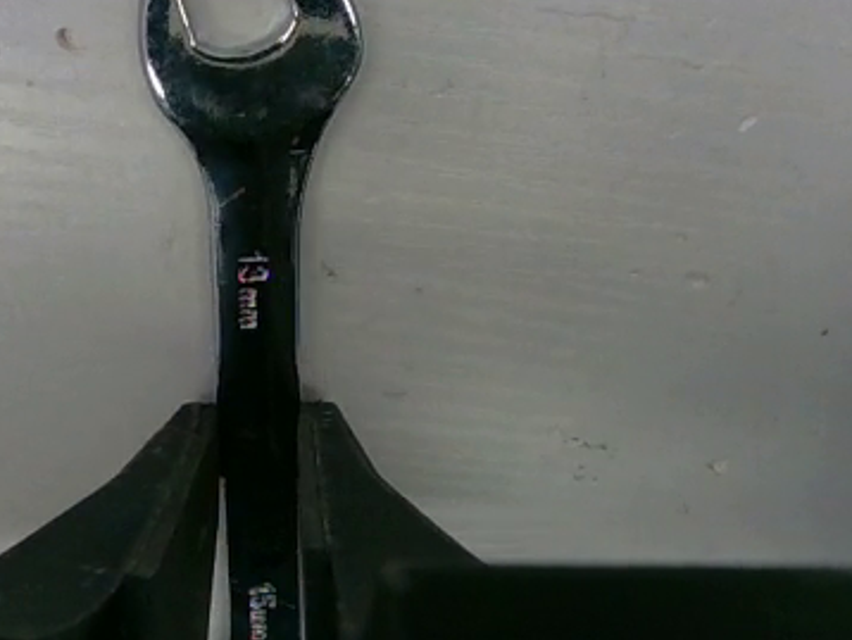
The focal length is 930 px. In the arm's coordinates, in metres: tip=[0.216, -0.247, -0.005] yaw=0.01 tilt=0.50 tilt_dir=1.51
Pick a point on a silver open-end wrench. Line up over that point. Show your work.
Silver open-end wrench: pixel (251, 105)
Spot straight below the gripper: (255, 422)
Gap right in the picture ≈ 0.001 m
Gap up in the picture ≈ 0.051 m
Picture right, in the arm's axes = (cos(yaw), sin(yaw)) = (cos(0.01), sin(0.01)) = (1.000, 0.010)
Picture up, in the arm's axes = (-sin(yaw), cos(yaw)) = (-0.010, 1.000)
Move = gap right × picture right + gap up × picture up = 0.001 × (1.000, 0.010) + 0.051 × (-0.010, 1.000) = (0.000, 0.051) m
New position = tip + move = (0.216, -0.247) + (0.000, 0.051) = (0.216, -0.196) m
Length of the move = √(0.000² + 0.051²) = 0.051 m
Lined up before moving (within 0.02 m)? 0.051 ≥ 0.02, so no
